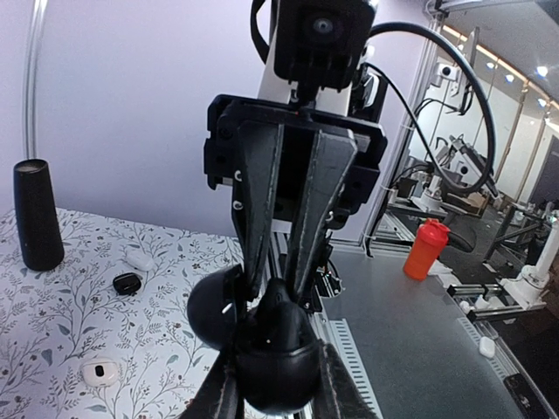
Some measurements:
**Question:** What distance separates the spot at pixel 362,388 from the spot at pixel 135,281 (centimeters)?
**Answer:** The real-world distance between the spot at pixel 362,388 and the spot at pixel 135,281 is approximately 45cm.

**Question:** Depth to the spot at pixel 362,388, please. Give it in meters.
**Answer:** The spot at pixel 362,388 sits 0.42m from the camera.

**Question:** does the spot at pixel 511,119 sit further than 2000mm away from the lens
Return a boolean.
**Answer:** true

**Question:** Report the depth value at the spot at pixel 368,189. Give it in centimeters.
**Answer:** The depth of the spot at pixel 368,189 is 17cm.

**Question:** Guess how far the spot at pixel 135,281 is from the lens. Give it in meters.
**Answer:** The depth of the spot at pixel 135,281 is 0.51m.

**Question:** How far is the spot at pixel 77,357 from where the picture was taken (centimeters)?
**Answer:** The spot at pixel 77,357 sits 34cm from the camera.

